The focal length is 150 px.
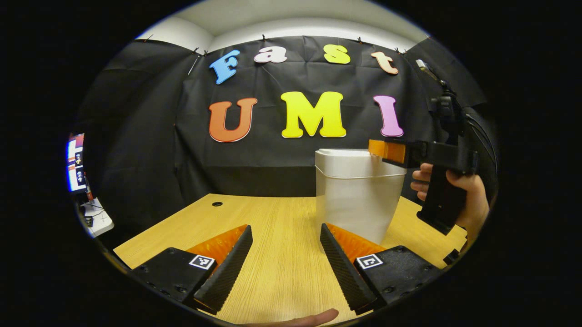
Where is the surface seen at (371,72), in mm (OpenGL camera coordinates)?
(523, 678, -617)

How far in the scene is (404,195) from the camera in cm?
67.9

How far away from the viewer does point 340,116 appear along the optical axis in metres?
0.693

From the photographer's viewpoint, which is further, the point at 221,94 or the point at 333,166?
the point at 221,94

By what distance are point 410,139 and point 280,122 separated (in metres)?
0.788

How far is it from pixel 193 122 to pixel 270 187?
0.612 metres

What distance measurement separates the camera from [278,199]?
703 millimetres

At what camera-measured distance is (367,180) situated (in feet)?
0.779

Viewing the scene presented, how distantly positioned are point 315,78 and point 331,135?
39.2cm

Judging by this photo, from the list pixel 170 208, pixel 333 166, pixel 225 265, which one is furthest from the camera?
pixel 170 208

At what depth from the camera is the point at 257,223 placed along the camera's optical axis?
469 millimetres

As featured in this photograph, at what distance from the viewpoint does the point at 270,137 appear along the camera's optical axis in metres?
0.712

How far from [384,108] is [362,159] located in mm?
691

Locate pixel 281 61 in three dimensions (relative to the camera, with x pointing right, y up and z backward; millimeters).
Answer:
(-45, 722, -654)

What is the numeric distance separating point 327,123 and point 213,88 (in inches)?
28.00

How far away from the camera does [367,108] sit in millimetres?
662

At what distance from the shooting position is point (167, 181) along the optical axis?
1.942ft

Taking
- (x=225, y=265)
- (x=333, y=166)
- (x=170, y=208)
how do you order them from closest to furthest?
(x=225, y=265) → (x=333, y=166) → (x=170, y=208)

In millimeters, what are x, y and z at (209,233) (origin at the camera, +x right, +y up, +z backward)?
(-258, -247, -376)

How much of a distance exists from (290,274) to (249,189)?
567 mm

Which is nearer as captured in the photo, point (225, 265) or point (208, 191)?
point (225, 265)

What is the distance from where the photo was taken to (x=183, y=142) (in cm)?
66.1

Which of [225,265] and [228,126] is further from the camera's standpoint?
[228,126]
